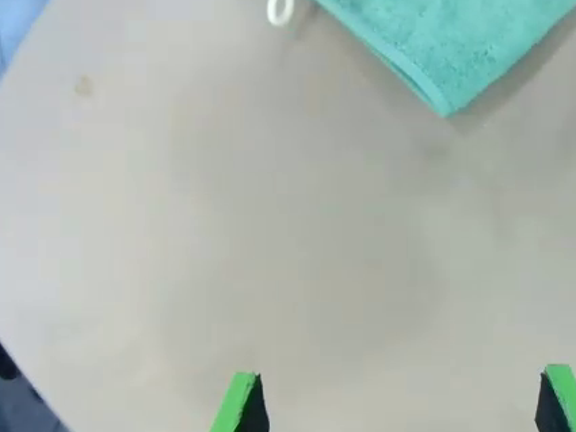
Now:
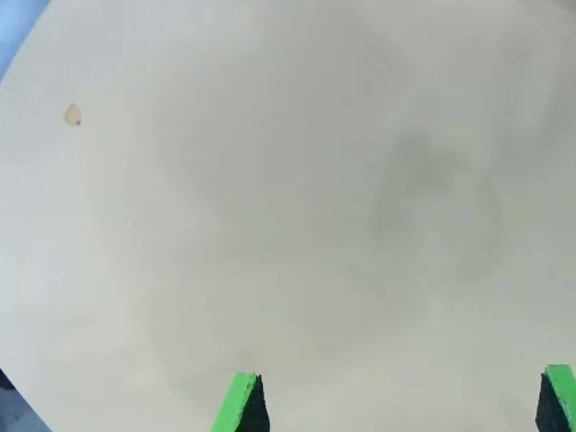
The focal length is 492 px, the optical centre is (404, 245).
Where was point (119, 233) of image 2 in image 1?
[124, 205]
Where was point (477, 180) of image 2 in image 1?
[479, 156]
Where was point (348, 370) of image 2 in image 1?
[347, 344]
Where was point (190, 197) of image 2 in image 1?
[195, 169]
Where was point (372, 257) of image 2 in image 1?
[373, 231]
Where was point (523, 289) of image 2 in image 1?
[523, 265]
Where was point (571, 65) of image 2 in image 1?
[572, 46]
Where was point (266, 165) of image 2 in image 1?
[271, 139]
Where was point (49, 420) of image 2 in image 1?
[46, 396]
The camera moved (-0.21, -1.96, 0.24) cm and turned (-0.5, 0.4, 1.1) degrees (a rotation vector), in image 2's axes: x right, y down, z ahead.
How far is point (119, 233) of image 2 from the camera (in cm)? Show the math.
Same point in image 1: (124, 205)
Lens distortion: too large to triangulate
Depth by eye ≈ 32.2 cm
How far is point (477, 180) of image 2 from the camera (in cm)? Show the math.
Same point in image 1: (479, 156)
Lens distortion: small
Corrected for the turn = (479, 156) rotated by (0.5, -0.4, -1.1) degrees = (474, 150)
Disparity in y = 150 - 180 = -30 px
Pixels from centre = 150 - 245 = -95 px
Depth = (focal length * move down - pixels from centre * move ahead) / disparity = (492 * (-1.96) - (-95) * 0.24) / (-30) = (-964.32 - (-22.8)) / (-30) = -941.52 / (-30) = 31.4 cm
